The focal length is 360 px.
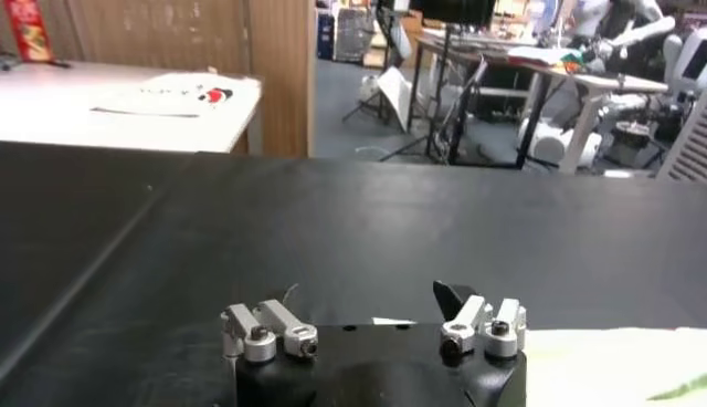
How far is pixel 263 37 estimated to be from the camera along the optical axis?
1100 mm

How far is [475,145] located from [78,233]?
9.935 ft

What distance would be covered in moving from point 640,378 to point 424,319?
0.14m

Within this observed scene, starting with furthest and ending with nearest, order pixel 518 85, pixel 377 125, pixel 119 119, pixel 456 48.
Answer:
pixel 518 85, pixel 377 125, pixel 456 48, pixel 119 119

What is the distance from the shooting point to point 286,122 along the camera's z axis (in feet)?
3.38

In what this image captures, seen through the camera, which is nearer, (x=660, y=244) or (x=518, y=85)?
(x=660, y=244)

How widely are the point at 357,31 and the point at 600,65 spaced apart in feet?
13.62

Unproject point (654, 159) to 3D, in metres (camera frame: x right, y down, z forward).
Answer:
(1.868, -0.278, 2.233)

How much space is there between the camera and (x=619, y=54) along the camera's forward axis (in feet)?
7.61

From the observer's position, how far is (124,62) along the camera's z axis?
3.733 feet

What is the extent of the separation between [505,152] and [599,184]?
8.512ft

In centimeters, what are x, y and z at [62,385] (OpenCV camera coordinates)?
(-17.7, 10.9, 21.9)

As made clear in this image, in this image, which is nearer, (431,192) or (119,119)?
(431,192)

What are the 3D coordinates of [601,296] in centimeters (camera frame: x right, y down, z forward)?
(23.0, 8.5, 33.4)

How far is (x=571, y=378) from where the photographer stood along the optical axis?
0.22 meters

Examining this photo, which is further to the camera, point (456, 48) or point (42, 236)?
point (456, 48)

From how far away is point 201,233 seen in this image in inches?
14.31

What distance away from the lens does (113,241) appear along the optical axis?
1.114 feet

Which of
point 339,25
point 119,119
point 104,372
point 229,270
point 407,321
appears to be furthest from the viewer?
point 339,25

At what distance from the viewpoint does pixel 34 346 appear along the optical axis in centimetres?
24.0

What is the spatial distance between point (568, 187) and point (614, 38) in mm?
2588

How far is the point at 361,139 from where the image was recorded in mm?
2931

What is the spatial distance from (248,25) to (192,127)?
0.72 metres
